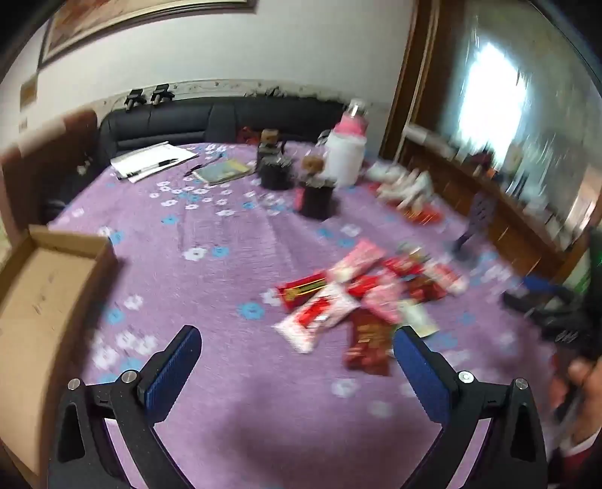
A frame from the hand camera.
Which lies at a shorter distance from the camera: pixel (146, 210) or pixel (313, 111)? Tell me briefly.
Looks like pixel (146, 210).
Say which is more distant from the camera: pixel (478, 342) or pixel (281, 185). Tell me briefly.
Pixel (281, 185).
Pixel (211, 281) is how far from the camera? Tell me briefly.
About 0.235 m.
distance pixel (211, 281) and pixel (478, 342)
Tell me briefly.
Approximately 0.354 m.
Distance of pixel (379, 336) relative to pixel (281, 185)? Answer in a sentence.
My estimate is 0.324 m.
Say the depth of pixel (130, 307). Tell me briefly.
Looks like 0.183 m.
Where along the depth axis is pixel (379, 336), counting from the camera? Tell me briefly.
Roughly 0.209 m from the viewpoint.
